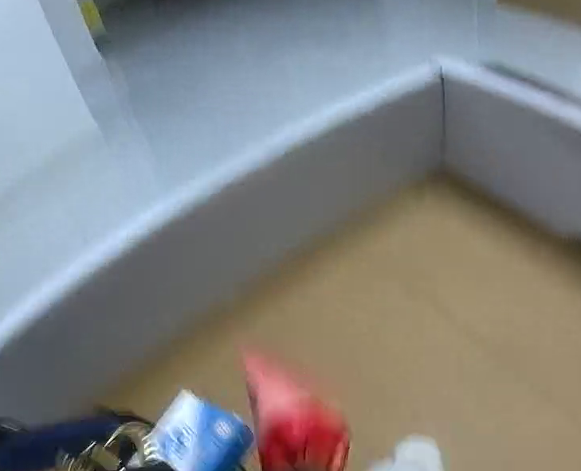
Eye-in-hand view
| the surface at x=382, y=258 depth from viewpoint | 0.36 metres. |
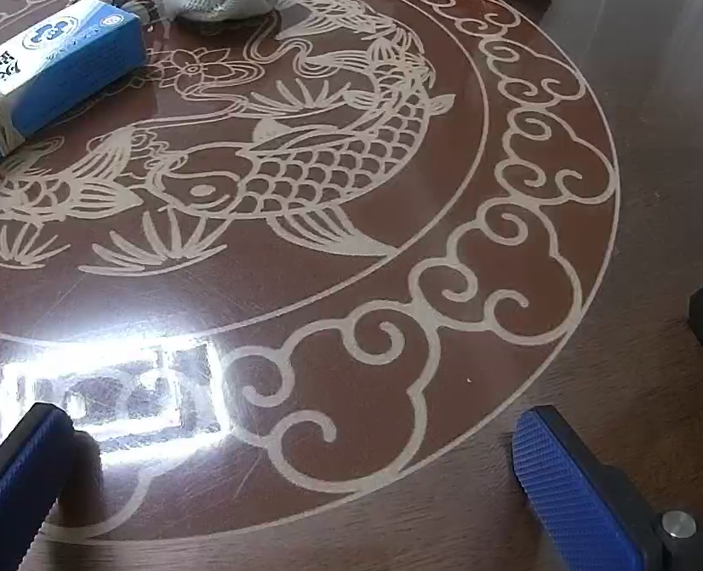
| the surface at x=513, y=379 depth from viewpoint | 0.13 metres. |
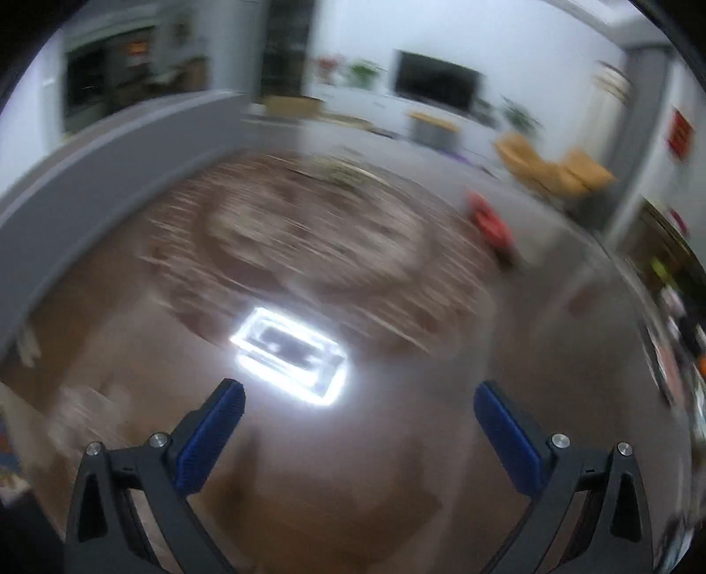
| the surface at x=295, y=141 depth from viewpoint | 0.39 metres. |
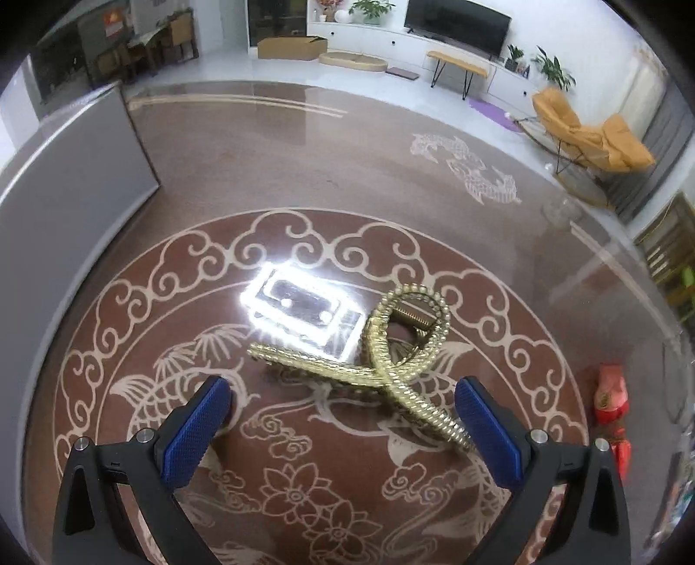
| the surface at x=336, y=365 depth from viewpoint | 0.11 metres. |
